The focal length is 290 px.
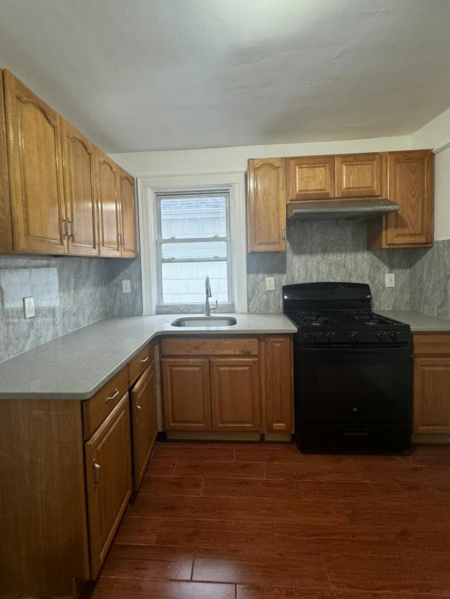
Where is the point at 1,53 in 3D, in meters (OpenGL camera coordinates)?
(-1.09, 1.20, -1.26)

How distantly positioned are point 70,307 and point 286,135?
7.30 feet

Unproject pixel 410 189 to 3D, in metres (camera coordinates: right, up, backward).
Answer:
(1.47, 0.89, -2.31)

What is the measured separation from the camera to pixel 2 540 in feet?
4.04

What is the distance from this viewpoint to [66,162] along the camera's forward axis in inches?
57.2

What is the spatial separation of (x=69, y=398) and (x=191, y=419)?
133 centimetres

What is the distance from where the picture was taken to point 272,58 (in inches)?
55.5

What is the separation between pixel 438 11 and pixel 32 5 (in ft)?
5.57

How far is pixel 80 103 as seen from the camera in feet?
5.70

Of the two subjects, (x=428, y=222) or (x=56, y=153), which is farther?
(x=428, y=222)

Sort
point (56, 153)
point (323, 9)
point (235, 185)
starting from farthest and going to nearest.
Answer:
point (235, 185) → point (56, 153) → point (323, 9)

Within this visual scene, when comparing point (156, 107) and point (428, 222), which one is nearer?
point (156, 107)

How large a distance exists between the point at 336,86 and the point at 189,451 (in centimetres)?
267

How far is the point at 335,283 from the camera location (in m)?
2.67

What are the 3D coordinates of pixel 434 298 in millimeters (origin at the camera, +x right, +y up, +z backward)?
(1672, 27, -2416)

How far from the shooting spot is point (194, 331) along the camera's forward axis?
218 cm

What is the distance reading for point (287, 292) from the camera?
2670mm

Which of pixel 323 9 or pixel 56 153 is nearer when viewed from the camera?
pixel 323 9

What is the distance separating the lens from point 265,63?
145 centimetres

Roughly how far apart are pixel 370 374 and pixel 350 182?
1.48 metres

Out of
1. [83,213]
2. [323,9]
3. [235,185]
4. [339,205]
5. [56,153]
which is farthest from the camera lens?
[235,185]

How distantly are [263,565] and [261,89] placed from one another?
250 centimetres

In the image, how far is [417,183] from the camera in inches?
90.6
